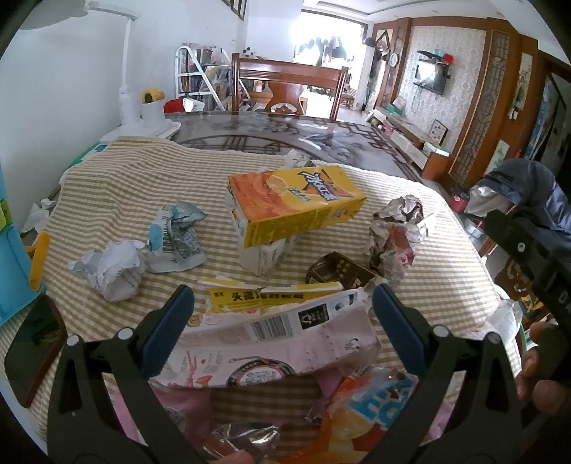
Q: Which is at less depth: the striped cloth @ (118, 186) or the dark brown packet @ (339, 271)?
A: dark brown packet
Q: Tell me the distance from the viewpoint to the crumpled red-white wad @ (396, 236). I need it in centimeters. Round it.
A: 22
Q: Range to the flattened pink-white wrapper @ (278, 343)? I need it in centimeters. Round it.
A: 13
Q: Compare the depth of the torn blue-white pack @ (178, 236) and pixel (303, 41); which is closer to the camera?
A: torn blue-white pack @ (178, 236)
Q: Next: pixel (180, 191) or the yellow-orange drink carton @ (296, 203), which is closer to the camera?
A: yellow-orange drink carton @ (296, 203)
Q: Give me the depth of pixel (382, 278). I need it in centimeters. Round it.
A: 20
